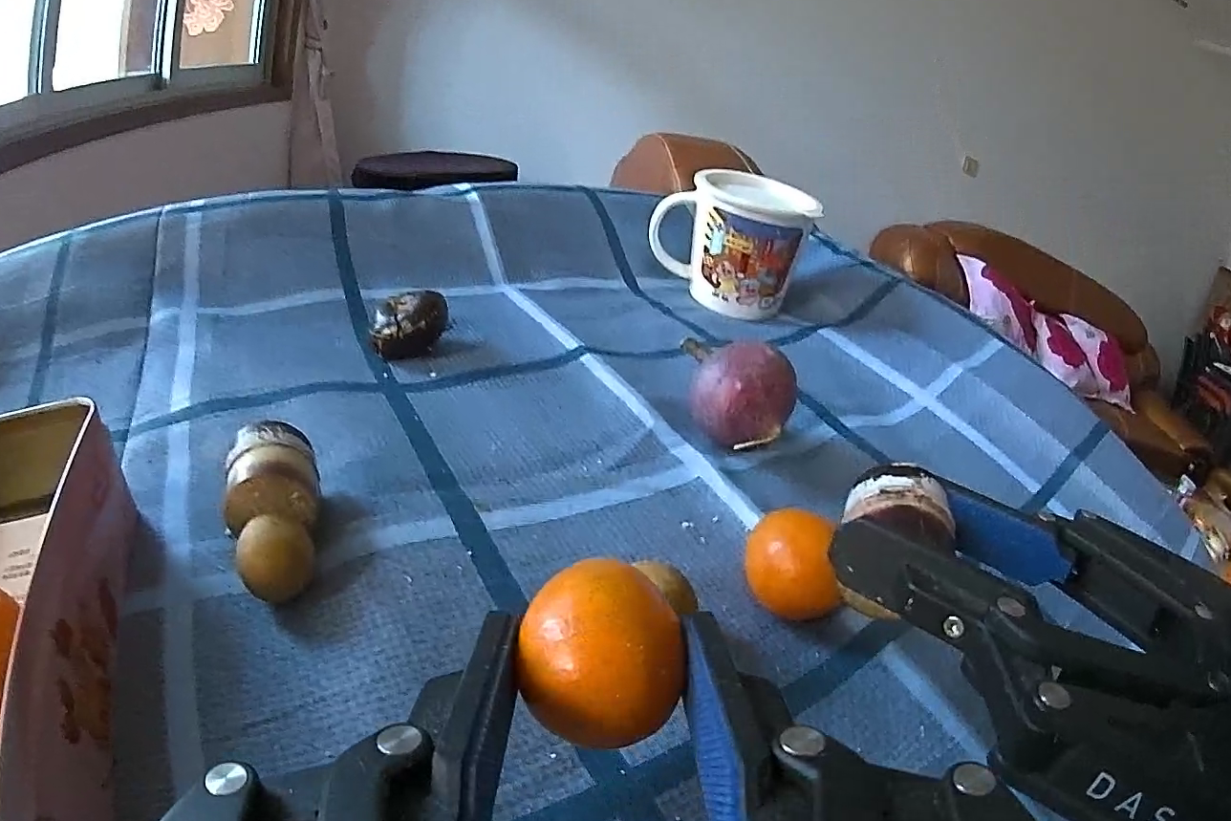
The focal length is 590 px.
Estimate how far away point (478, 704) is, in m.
0.087
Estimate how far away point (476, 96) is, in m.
2.057
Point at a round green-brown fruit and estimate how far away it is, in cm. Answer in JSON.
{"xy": [275, 559], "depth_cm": 15.1}
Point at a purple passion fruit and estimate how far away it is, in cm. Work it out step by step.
Pixel: (744, 392)
Opposite edges: (690, 404), (798, 385)
Apparent size = sqrt((798 - 690)**2 + (404 - 385)**2) = 110 px
Physical size ~ 5.0 cm
Distance from the camera = focal length * physical size / apparent size = 590 * 5.0 / 110 = 26.8 cm
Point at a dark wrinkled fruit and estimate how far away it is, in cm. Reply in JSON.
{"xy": [409, 323], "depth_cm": 28.2}
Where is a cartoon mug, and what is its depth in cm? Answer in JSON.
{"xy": [742, 242], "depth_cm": 38.1}
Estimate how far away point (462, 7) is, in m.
1.799
